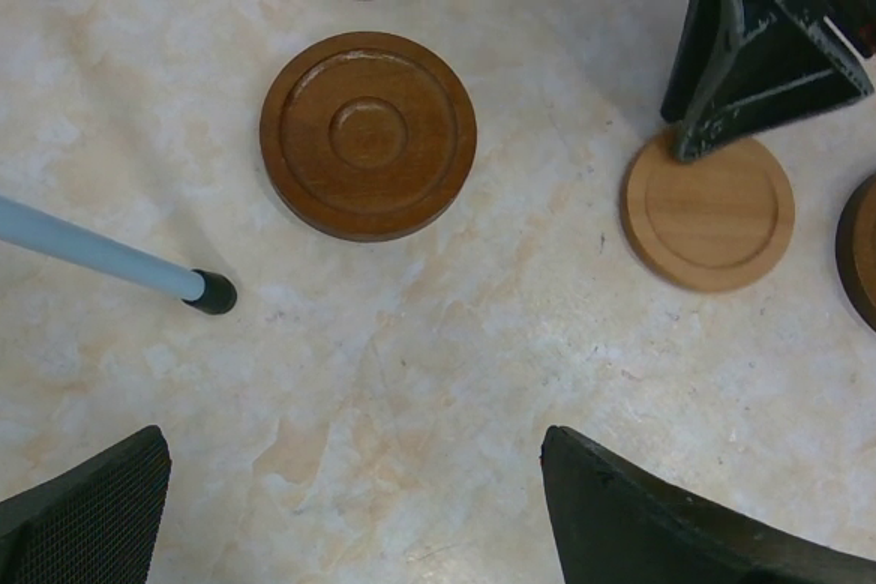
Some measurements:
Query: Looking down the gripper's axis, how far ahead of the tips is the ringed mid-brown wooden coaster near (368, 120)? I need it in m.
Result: Approximately 0.226 metres.
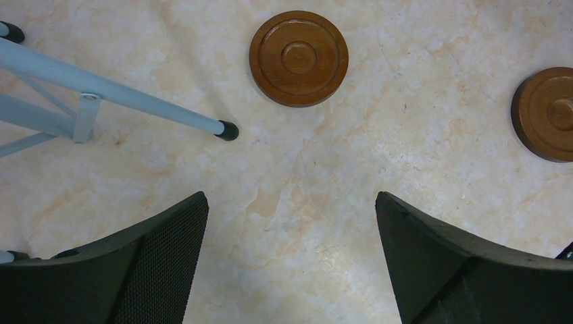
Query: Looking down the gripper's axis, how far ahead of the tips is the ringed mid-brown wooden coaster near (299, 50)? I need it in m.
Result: Approximately 0.225 metres.
